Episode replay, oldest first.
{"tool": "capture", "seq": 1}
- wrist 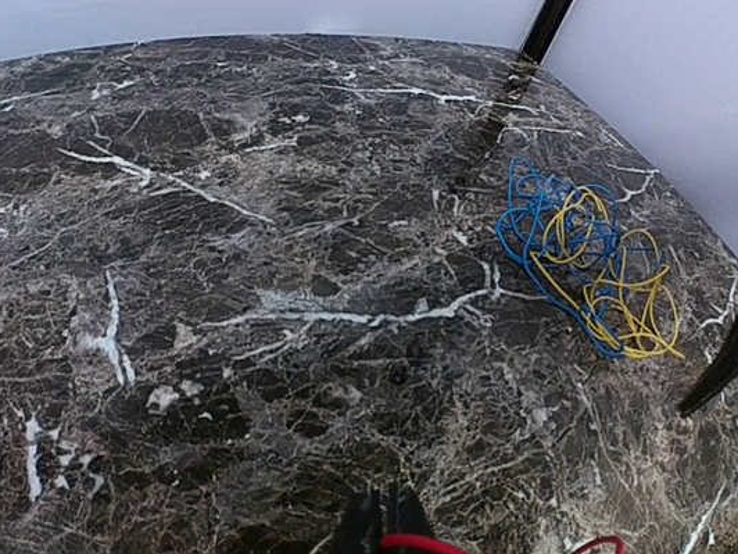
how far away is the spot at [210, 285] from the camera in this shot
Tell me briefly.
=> Estimated at 0.251 metres.
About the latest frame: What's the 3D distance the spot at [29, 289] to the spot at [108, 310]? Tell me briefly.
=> 0.051 metres
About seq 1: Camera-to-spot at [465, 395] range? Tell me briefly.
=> Around 0.251 metres.
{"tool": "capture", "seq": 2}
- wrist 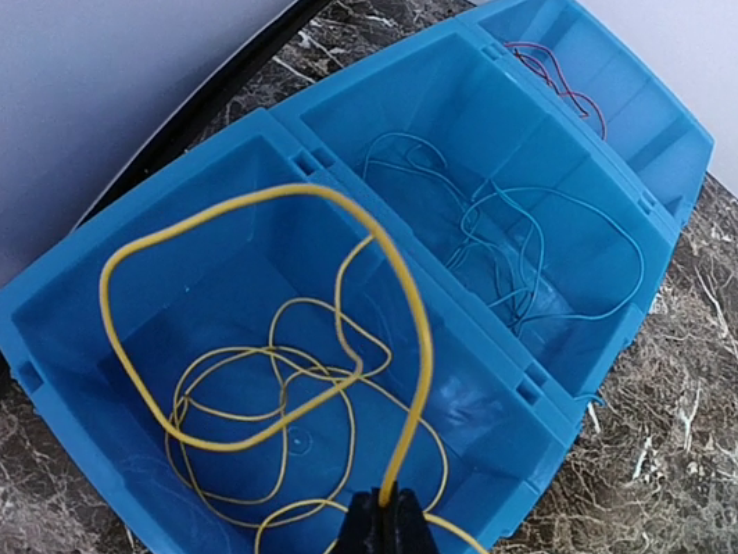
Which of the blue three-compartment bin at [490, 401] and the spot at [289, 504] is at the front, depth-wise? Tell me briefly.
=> The nearer one is the blue three-compartment bin at [490, 401].
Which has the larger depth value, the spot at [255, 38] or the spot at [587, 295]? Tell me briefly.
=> Farther: the spot at [255, 38]
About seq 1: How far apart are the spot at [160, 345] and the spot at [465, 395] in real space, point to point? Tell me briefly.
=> ~0.162 metres
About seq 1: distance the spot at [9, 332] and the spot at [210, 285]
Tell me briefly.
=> Roughly 0.116 metres.
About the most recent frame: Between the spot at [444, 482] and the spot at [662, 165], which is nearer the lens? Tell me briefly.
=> Looks like the spot at [444, 482].
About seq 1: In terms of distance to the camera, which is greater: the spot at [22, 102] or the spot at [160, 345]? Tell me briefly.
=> I think the spot at [22, 102].
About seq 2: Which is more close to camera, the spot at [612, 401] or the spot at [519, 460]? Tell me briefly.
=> That would be the spot at [519, 460].
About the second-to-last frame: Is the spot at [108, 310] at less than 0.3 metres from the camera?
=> yes
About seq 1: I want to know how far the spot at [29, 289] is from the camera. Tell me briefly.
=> 0.214 metres from the camera.
